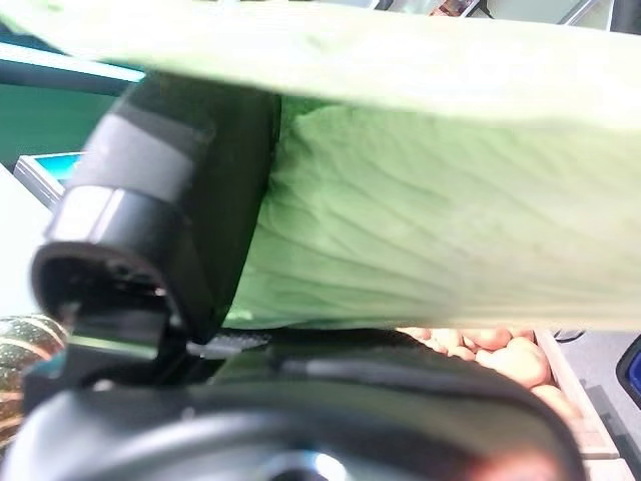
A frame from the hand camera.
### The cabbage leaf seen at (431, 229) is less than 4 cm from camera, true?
No

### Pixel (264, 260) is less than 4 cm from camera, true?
No

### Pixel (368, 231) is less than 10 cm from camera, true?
Yes

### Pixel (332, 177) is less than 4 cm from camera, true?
No

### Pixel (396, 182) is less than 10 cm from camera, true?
Yes

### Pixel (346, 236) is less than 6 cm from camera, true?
No

